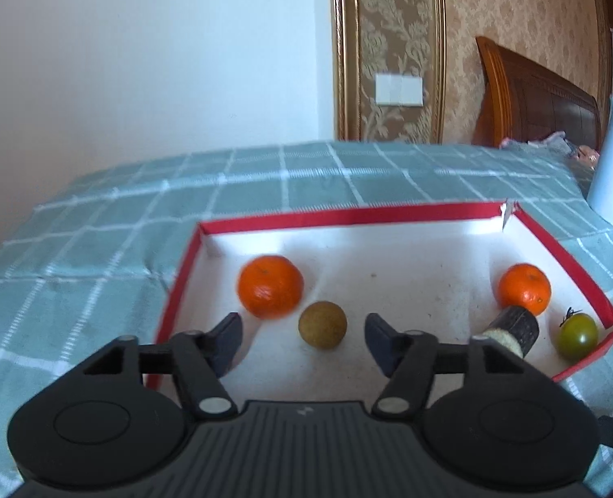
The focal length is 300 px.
Prompt: distance from camera to the point at [53, 300]?
Response: 21.1 cm

Prompt: Depth estimate for the point at [145, 407], please.
Response: 5.4 cm

Prompt: Please report the distance between the lens and the point at [449, 96].
Response: 90.2 cm

Prompt: Could you estimate how far the point at [266, 311] is from the camera?
Response: 18.7 cm

Prompt: Distance of the point at [565, 260] from the lens?
Response: 19.8 cm

Prompt: Distance of the point at [133, 192] relative to the point at [565, 260]?
Response: 55.1 cm

